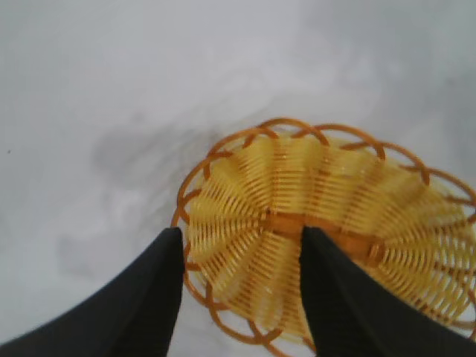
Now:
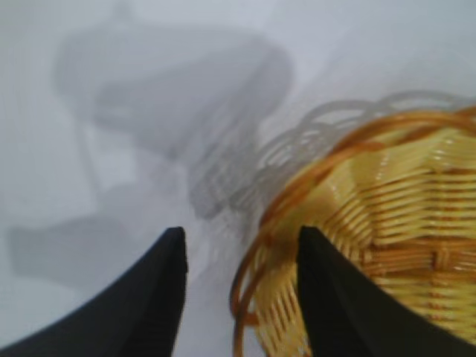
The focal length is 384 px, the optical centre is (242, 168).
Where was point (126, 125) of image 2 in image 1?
[141, 105]
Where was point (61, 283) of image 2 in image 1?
[63, 194]
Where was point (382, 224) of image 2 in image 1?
[276, 198]
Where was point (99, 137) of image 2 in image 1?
[122, 108]
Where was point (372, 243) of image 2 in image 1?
[268, 209]
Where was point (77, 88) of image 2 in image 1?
[120, 77]
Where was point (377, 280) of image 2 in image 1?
[267, 232]
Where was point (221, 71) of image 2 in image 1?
[206, 90]
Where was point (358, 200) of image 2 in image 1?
[264, 179]
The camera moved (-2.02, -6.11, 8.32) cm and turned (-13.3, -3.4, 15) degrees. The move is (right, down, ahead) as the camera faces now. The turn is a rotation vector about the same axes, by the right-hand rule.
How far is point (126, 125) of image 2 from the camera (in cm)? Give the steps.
In image 1: (141, 105)
Lens distortion: small
Without the rotation = (141, 105) rotated by (13.3, 3.4, -15) degrees = (134, 38)
Disparity in y = 38 - 125 = -87 px
Pixels from centre = 38 - 168 = -130 px
Depth = (focal length · move down - pixels from centre · move ahead) / disparity = (384 · (-6.11) - (-130) · 8.32) / (-87) = (-2346.24 - (-1081.6)) / (-87) = -1264.64 / (-87) = 14.5 cm
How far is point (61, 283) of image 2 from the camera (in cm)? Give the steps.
In image 1: (63, 194)
Lens distortion: small
Without the rotation = (63, 194) rotated by (13.3, 3.4, -15) degrees = (91, 147)
Disparity in y = 147 - 283 = -136 px
Pixels from centre = 147 - 168 = -21 px
Depth = (focal length · move down - pixels from centre · move ahead) / disparity = (384 · (-6.11) - (-21) · 8.32) / (-136) = (-2346.24 - (-174.72)) / (-136) = -2171.52 / (-136) = 16.0 cm
